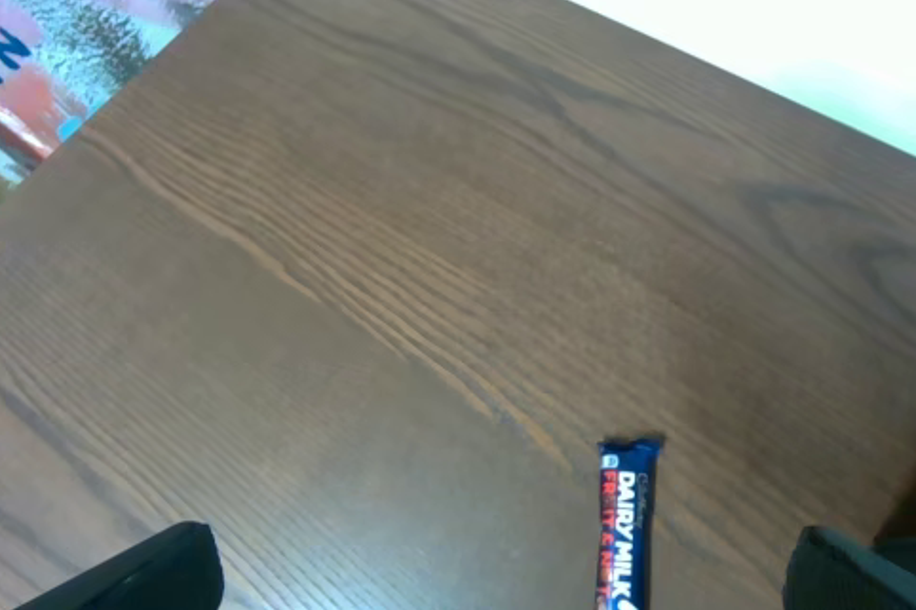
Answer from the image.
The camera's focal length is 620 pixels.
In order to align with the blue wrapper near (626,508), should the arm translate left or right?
Right
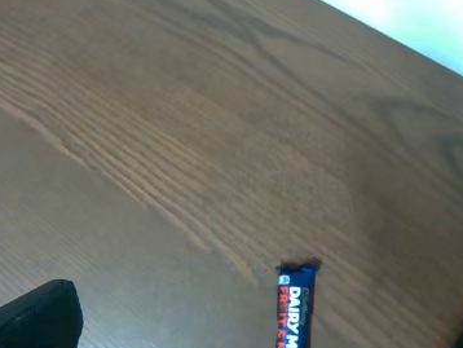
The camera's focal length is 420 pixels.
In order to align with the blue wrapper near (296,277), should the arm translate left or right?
Right
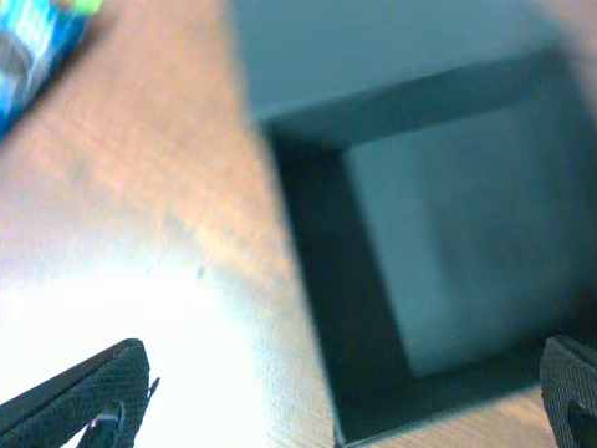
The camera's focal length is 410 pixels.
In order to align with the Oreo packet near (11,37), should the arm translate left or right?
Left
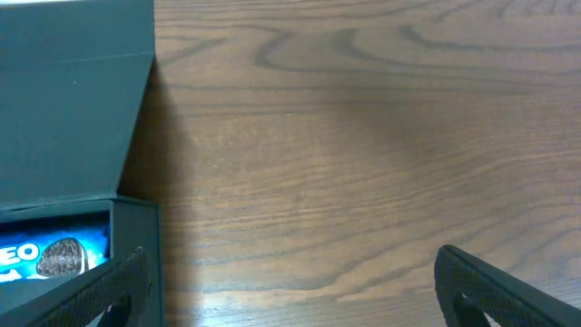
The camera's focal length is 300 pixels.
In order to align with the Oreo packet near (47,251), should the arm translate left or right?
Left
